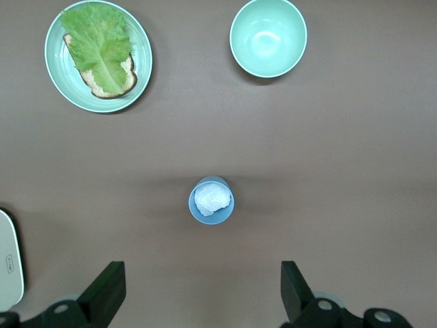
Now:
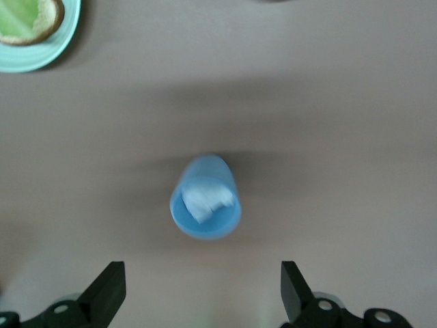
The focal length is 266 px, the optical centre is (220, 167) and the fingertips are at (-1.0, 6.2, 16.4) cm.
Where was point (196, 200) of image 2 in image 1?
[204, 199]
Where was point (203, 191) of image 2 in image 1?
[210, 191]
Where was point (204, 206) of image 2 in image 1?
[208, 204]
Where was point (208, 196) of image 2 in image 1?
[213, 195]
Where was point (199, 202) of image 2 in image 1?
[206, 199]
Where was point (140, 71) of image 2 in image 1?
[175, 117]
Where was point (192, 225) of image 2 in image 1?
[199, 214]
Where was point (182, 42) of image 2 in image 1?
[203, 103]
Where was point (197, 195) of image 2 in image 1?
[206, 193]
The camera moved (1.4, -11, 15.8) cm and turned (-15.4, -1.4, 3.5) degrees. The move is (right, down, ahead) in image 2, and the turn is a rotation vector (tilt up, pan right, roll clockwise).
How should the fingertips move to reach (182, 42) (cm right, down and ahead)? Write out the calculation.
In image 1: (203, 103)
Lens distortion: small, but the parallax is too slight for a reliable depth
Estimated depth ≈ 32.1 cm
Right of the camera = (x - centre x) · depth / focal length = (182 - 220) · 32.1 / 266 = -4.6 cm
Down from the camera = (y - centre y) · depth / focal length = (42 - 167) · 32.1 / 266 = -15.1 cm
Offset = (right, down, depth) - fingertips = (-4.6, -15.1, 32.1) - (-1.0, 6.2, 16.4) = (-3.6, -21.3, 15.7) cm
If I closed now, would that point be between the fingertips? no
